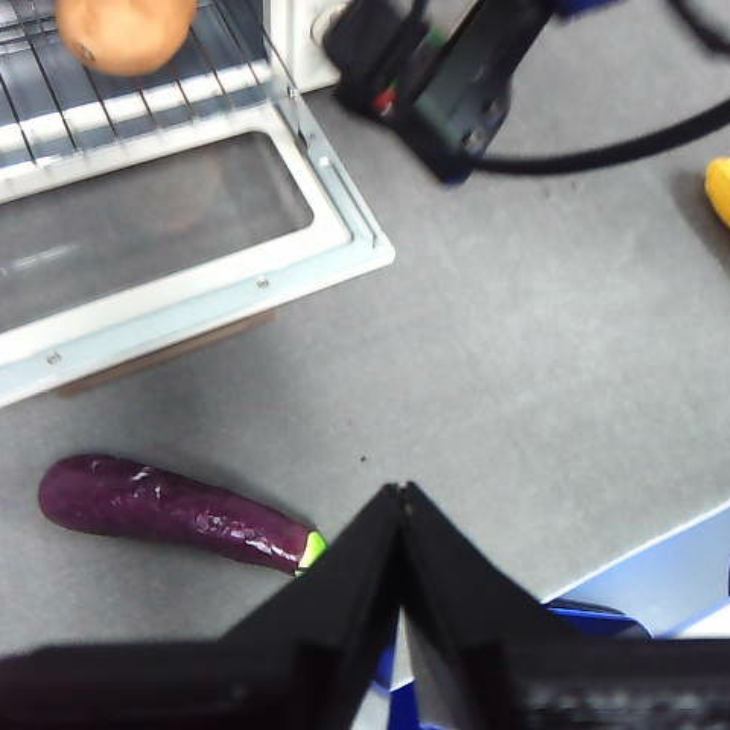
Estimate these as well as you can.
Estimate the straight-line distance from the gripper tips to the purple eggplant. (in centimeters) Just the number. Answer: 28.2
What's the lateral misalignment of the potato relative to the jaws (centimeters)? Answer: left: 15.4
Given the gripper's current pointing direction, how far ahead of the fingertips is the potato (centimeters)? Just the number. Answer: 32.5
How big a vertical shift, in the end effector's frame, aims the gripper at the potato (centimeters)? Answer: up: 11.1
